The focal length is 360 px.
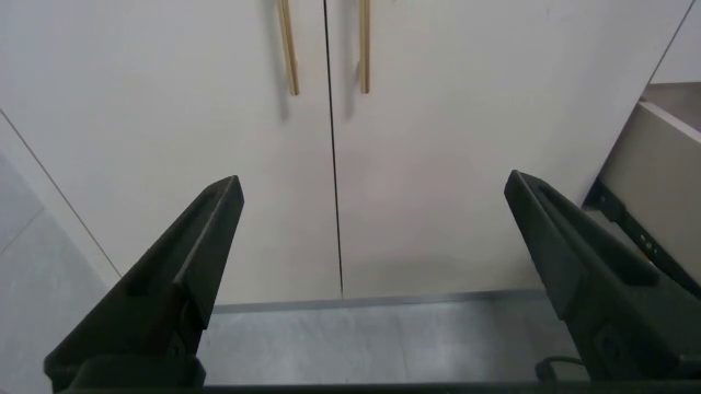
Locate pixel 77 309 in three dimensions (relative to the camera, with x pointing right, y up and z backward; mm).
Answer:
(-453, -178, -575)

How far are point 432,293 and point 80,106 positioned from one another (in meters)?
0.69

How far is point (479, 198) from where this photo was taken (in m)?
0.58

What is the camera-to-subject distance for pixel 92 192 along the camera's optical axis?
505 mm

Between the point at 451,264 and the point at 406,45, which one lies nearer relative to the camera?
the point at 406,45

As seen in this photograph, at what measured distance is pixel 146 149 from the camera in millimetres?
466

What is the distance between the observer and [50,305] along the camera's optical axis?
522mm

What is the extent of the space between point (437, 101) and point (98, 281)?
65.5cm

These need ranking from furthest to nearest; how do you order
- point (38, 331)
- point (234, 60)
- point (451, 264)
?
point (451, 264), point (38, 331), point (234, 60)

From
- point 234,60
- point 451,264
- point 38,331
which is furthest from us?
point 451,264

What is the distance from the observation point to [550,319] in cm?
81.4

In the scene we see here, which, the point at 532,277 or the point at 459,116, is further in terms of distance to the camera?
the point at 532,277

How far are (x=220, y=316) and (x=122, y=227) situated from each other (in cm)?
37.2

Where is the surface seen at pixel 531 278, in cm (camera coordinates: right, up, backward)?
(39.5, -16.7, -76.0)

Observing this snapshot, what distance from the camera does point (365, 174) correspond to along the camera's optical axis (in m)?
0.53

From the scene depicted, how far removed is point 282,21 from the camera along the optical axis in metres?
0.35

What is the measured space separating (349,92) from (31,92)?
372mm

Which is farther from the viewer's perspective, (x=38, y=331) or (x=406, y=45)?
(x=38, y=331)

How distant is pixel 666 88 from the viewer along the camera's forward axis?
469mm

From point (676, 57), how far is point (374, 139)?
390mm

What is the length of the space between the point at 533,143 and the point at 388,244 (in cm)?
28.8

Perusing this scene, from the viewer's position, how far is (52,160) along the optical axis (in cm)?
46.4

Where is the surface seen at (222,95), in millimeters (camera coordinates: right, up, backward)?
(-154, 129, -425)
